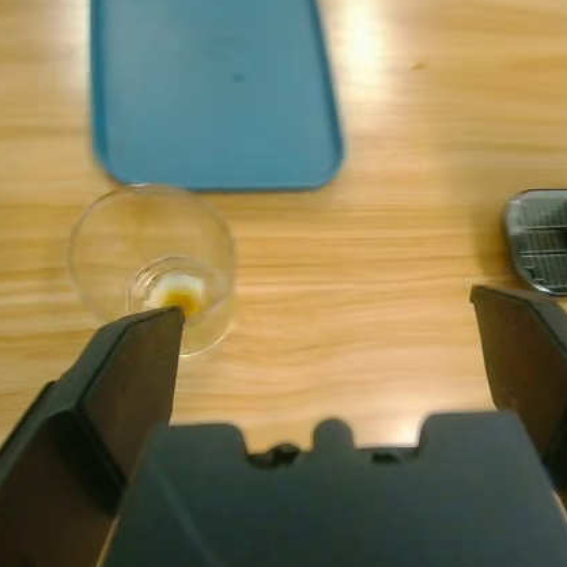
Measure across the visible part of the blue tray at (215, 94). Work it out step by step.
True size ≈ 17.0 cm
Opposite edges: (91, 87), (332, 87)
Size in pixels = 332 - 91 = 241 px
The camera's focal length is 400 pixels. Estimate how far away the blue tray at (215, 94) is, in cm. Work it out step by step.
Depth = focal length · true size / size in pixels = 400 · 17.0 / 241 = 28.2 cm
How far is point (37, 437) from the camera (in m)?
0.07
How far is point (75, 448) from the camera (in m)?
0.08
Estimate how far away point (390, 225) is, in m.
0.30
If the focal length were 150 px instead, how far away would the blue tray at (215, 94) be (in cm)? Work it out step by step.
Depth = focal length · true size / size in pixels = 150 · 17.0 / 241 = 10.6 cm
